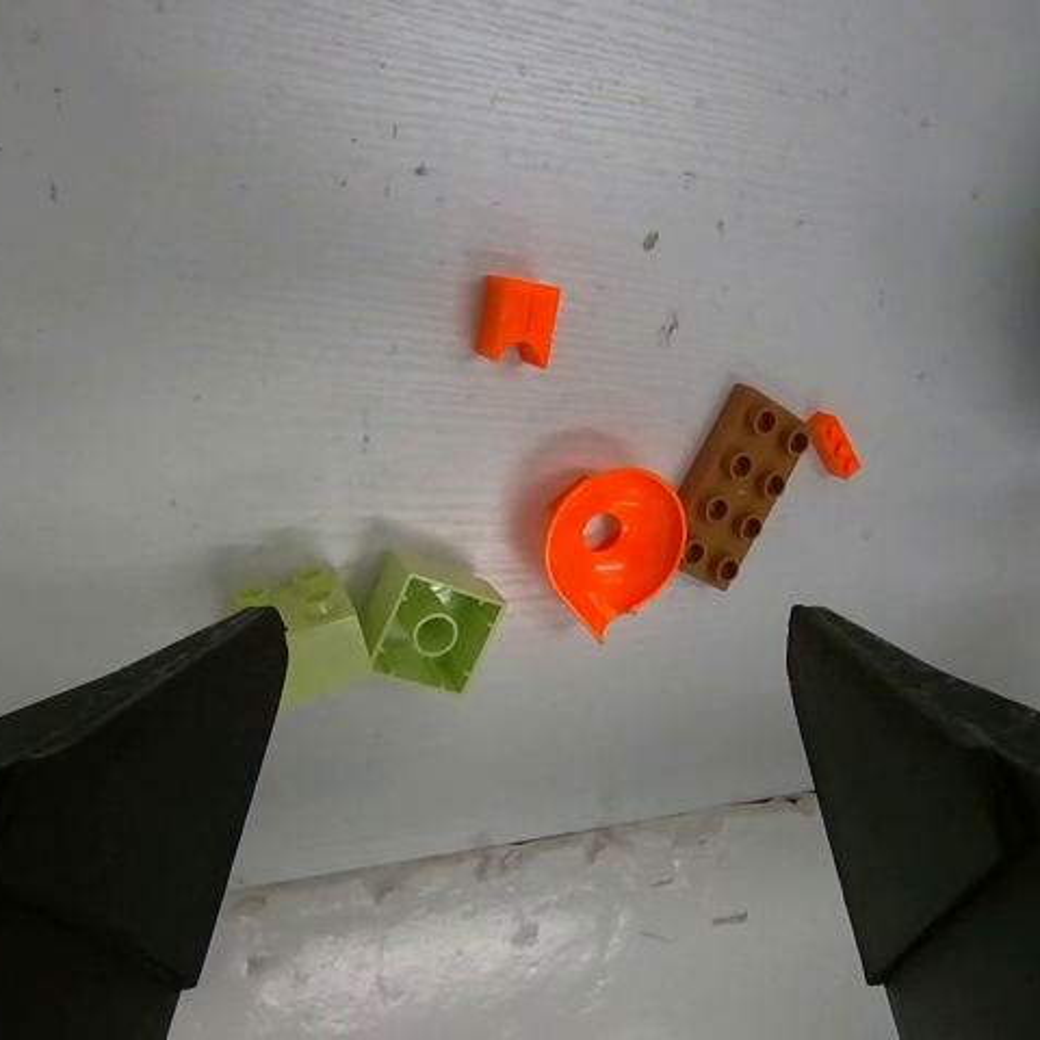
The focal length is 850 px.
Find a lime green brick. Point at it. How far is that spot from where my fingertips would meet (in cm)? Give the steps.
Where the fingertips would meet: at (529, 624), depth: about 14.9 cm
Lime green brick: at (434, 616), depth: about 23.6 cm
Ahead = object depth - fingertip depth = 23.6 - 14.9 = 8.7 cm
Right of the fingertips: about -3.0 cm
Down from the fingertips: about 0.7 cm
Total distance = sqrt(ahead^2 + right^2 + down^2) = sqrt(8.7^2 + (-3.0)^2 + 0.7^2) = 9.2 cm
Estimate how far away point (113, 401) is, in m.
0.207
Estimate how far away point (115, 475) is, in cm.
21.2
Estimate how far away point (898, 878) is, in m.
0.102
